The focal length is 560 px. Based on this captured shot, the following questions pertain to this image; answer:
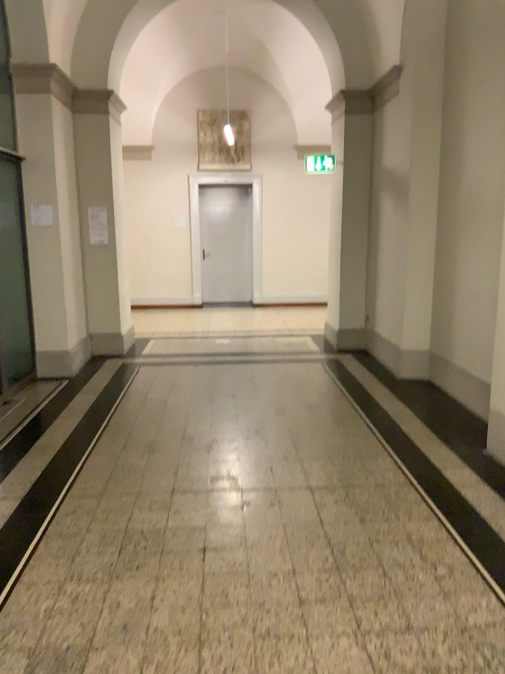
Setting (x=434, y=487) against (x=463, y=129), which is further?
(x=463, y=129)

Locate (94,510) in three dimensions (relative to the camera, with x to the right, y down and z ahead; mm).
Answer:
(-845, 975, 3037)

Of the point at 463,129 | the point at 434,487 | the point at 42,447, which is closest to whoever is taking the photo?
the point at 434,487

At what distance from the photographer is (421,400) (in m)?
4.84

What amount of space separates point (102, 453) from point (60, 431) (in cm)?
51

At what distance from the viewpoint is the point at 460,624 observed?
2.16 meters

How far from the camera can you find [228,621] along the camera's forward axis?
2.17 meters

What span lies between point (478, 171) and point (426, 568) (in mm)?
3137

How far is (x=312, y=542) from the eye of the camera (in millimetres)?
2719

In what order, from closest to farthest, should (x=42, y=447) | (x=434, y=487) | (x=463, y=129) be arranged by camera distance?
(x=434, y=487) → (x=42, y=447) → (x=463, y=129)

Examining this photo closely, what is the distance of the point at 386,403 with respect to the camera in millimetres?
4605

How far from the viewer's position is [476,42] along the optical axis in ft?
14.5

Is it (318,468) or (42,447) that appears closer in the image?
(318,468)

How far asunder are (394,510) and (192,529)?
109 centimetres

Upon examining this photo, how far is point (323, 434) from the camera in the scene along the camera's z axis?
13.5 ft

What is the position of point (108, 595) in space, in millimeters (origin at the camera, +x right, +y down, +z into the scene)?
(-597, 1102, 2342)

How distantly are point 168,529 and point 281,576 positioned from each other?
0.68 m

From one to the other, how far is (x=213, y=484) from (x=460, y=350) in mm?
2605

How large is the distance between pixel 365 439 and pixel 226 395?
140cm

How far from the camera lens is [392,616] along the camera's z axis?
2.20m

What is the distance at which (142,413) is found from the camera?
456 centimetres

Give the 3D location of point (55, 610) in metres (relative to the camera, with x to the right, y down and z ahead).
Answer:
(-0.78, 1.12, 2.25)
